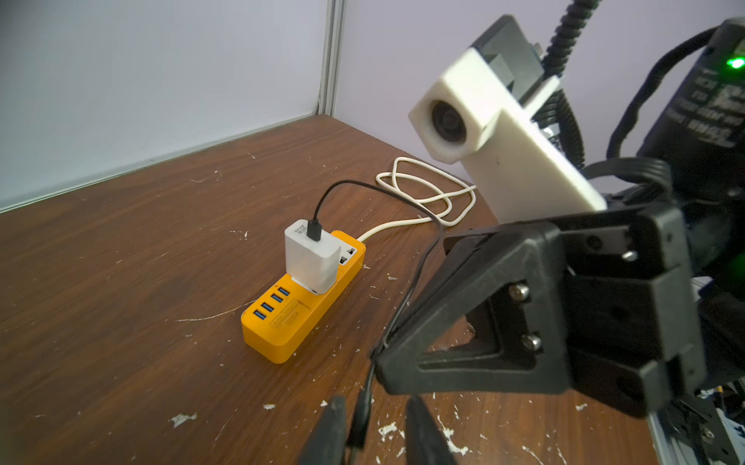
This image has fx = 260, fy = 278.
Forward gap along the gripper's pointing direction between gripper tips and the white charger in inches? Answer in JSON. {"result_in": 5.9}
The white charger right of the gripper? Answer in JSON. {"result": false}
